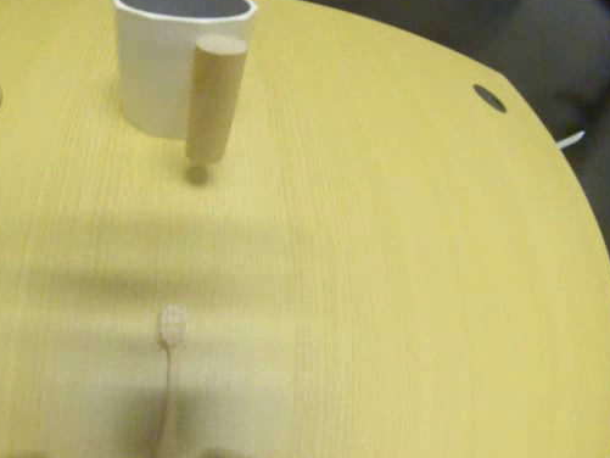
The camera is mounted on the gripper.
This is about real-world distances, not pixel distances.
straight-line distance point (218, 324) to point (35, 348):
96 mm
point (352, 263) observed depth:
242 mm
depth offset point (419, 217) relative to point (35, 348):
139 mm
3D dist point (263, 340) to point (352, 263):
80 mm
depth at point (263, 340):
196 mm
3D distance between point (389, 66) and point (302, 272):
321 mm
point (302, 272) depth value:
226 mm
camera range to point (218, 324):
192 mm
